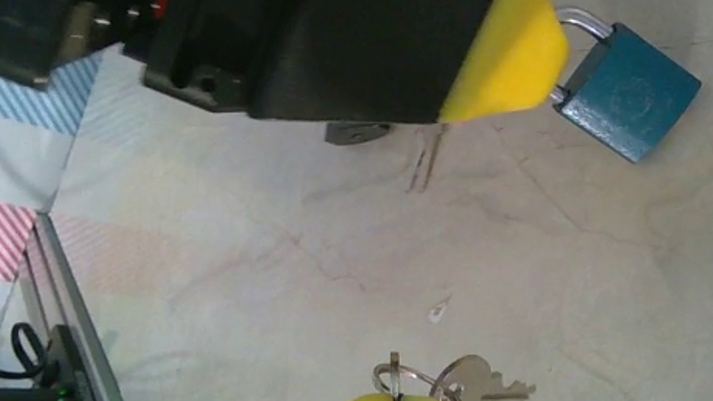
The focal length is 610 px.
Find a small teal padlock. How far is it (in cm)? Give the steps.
Pixel: (628, 91)
Edges: (577, 125), (638, 36)
Apparent size = sqrt((638 - 577)^2 + (125 - 36)^2) = 108 px
Physical size ≈ 2.4 cm
Distance = focal length * physical size / apparent size = 610 * 2.4 / 108 = 13.6 cm
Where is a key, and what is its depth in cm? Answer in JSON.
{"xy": [466, 384], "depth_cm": 16.8}
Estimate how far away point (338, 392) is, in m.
0.219
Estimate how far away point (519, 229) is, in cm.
17.6
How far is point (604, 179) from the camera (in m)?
0.159
